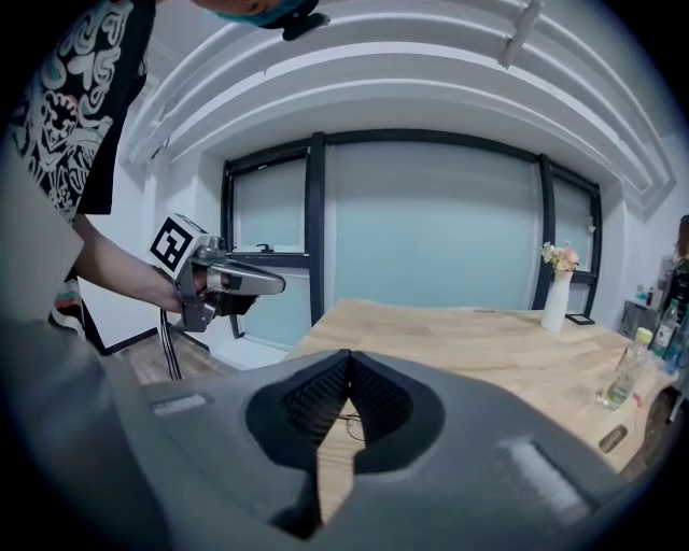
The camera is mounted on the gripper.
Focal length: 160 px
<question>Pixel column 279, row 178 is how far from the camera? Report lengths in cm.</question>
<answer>113.1 centimeters</answer>
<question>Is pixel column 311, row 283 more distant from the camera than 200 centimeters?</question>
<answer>no</answer>
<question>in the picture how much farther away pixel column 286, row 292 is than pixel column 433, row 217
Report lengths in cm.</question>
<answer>30.7 centimeters</answer>
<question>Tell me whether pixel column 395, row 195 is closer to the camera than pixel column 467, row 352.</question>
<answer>no</answer>
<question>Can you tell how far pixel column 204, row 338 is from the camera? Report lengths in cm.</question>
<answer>119.4 centimeters</answer>
